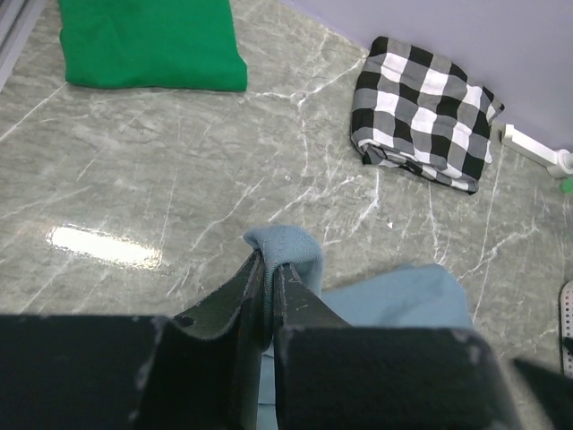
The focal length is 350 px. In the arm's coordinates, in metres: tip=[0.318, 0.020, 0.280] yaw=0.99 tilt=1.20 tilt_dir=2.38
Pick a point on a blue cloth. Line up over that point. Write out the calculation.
Blue cloth: at (410, 296)
Spot straight below the gripper: (177, 293)
Offset right in the image ≈ 0.292 m
Offset up in the image ≈ 0.006 m
Image right, in the arm's axes = (cos(yaw), sin(yaw)) = (cos(0.99), sin(0.99)) = (0.549, 0.836)
Image up, in the arm's axes = (-sin(yaw), cos(yaw)) = (-0.836, 0.549)
Move = offset right × image right + offset up × image up = 0.292 × (0.549, 0.836) + 0.006 × (-0.836, 0.549) = (0.155, 0.247) m
Target = tip + move = (0.318, 0.020) + (0.155, 0.247) = (0.473, 0.267) m
Length of the move = √(0.155² + 0.247²) = 0.292 m
Already lined up (within 0.02 m)? 0.292 ≥ 0.02, so no
